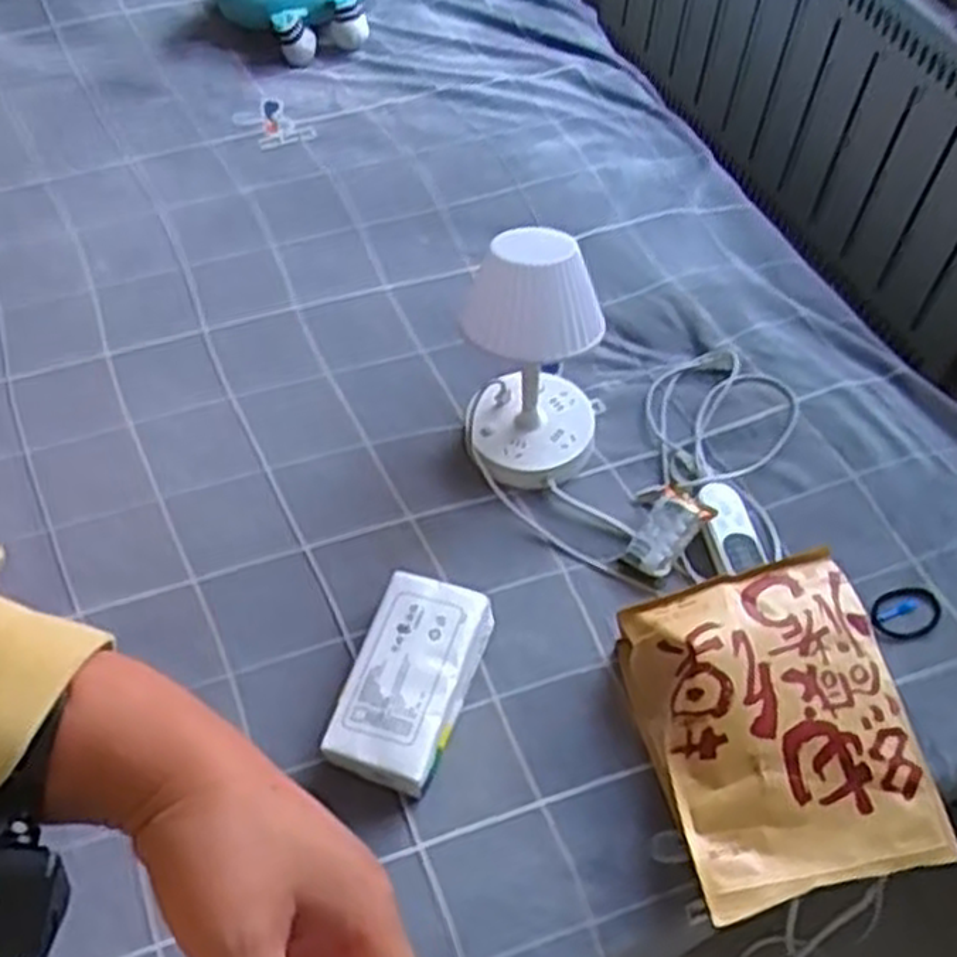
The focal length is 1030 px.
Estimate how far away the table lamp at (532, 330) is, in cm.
100.3
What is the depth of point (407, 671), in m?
0.868
